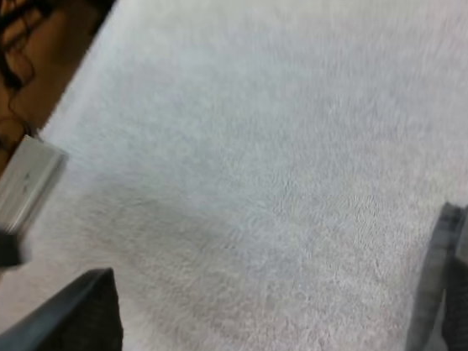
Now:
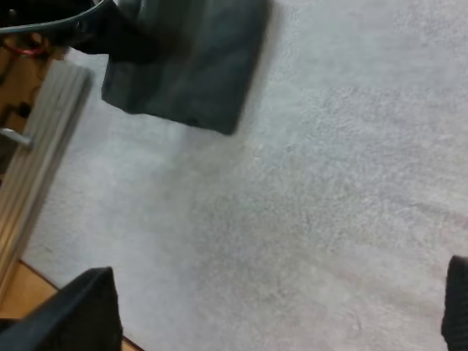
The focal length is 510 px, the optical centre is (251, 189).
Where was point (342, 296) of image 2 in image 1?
out of view
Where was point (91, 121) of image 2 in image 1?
[58, 210]
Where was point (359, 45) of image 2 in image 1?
[350, 190]
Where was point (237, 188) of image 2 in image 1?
[210, 321]
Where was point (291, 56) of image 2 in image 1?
[279, 185]
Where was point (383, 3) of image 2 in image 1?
[378, 151]
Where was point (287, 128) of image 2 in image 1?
[269, 263]
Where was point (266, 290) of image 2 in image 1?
out of view
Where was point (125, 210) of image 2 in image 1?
hidden
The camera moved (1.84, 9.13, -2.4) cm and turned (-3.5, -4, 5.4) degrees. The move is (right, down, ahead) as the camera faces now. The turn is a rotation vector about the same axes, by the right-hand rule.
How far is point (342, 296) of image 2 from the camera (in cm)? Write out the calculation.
In image 1: out of view, so can't triangulate
Depth ~ 40.2 cm
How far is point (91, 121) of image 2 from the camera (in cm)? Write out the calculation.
In image 1: (58, 210)
Lens distortion: small
With the camera's turn undone = (58, 210) rotated by (3.5, 4, -5.4) degrees = (99, 195)
Parallax in y = 195 - 121 = 74 px
Pixels from centre = 195 - 189 = 6 px
Depth = (focal length * move down - pixels from centre * move ahead) / parallax = (510 * 9.13 - 6 * (-2.4)) / 74 = (4656.3 - (-14.4)) / 74 = 4670.7 / 74 = 63.1 cm
